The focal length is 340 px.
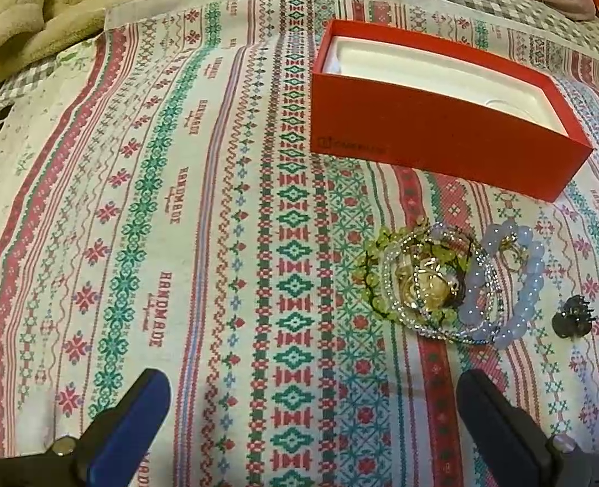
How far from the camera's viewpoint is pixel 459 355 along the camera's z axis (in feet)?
0.463

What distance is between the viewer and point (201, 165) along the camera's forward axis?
0.653 feet

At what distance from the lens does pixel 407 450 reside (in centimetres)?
11.8

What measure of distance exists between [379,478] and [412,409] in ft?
0.110

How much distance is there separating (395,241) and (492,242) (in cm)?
6.0

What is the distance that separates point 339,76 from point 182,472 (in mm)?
198

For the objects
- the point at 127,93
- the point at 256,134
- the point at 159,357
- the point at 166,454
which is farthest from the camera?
the point at 127,93

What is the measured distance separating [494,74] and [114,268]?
0.287 metres

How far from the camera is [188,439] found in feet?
0.397

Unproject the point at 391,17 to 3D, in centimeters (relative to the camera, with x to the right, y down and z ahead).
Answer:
(9.8, -25.5, 30.9)

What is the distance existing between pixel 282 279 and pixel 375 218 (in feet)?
0.195

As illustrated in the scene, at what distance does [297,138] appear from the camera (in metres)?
0.212

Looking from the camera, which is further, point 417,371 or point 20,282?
point 20,282

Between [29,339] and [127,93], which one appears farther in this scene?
[127,93]

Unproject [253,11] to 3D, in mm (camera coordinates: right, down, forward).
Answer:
(-50, -249, 302)

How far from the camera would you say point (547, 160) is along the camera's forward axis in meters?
0.164

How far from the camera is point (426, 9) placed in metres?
0.301

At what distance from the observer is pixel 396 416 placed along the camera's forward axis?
0.126 meters

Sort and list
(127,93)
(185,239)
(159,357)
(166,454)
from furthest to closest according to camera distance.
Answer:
(127,93) > (185,239) > (159,357) > (166,454)

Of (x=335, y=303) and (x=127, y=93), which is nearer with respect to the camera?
(x=335, y=303)

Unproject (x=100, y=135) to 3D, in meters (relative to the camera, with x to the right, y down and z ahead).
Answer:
(-0.167, -0.095, 0.243)

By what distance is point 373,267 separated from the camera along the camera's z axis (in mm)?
163

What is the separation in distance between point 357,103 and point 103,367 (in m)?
0.187
